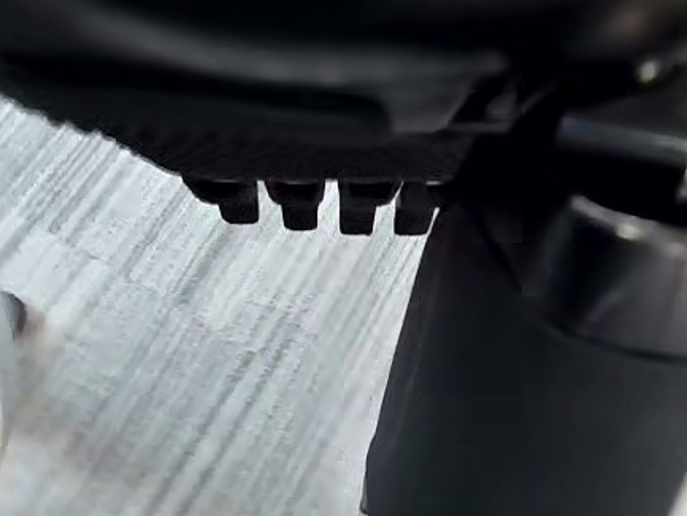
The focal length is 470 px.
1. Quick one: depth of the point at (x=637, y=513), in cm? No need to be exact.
Around 5 cm.
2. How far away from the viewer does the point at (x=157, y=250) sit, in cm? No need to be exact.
Estimated at 56 cm.
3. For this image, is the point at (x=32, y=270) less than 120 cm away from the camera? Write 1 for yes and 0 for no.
1
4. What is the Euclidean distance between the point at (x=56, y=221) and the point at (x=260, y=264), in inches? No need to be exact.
Estimated: 9 in.
